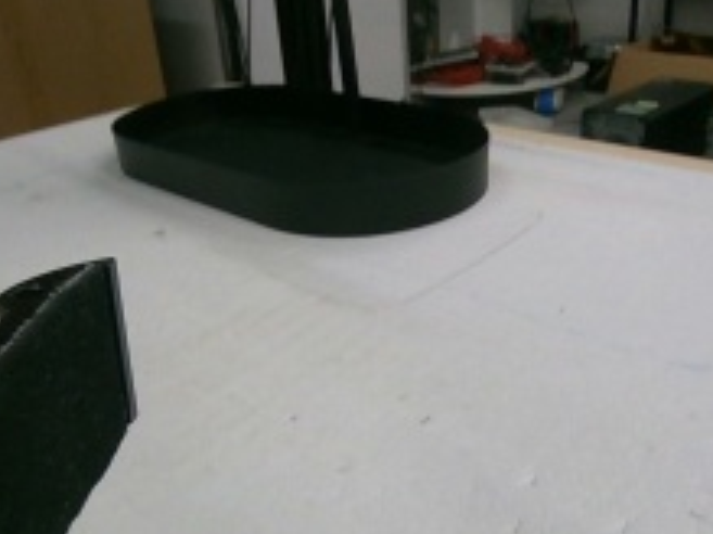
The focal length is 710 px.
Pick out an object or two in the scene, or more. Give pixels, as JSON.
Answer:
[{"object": "tray", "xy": [304, 167]}]

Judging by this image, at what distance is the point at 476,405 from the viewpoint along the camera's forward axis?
0.239m

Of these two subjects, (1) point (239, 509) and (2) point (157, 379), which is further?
(2) point (157, 379)

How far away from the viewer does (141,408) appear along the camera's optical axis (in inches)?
10.12

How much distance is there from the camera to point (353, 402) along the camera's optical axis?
0.815 ft

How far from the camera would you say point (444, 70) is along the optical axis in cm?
281.1

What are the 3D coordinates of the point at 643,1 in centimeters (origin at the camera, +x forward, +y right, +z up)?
(300.7, 125.4, 116.1)

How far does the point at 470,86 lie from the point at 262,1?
3.979 feet

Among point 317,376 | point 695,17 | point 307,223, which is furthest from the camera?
point 695,17

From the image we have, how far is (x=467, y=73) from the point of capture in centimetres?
281.8

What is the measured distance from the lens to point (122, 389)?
0.094m

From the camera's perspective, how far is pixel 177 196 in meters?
0.447

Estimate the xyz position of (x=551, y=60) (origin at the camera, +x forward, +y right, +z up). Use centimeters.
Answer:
(294.7, 83.1, 87.7)

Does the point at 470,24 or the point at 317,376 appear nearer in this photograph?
the point at 317,376

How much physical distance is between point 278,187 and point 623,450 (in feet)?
0.734

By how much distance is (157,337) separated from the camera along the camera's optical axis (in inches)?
11.81

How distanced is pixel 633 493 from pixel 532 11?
3.448 m

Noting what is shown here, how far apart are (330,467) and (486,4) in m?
3.022
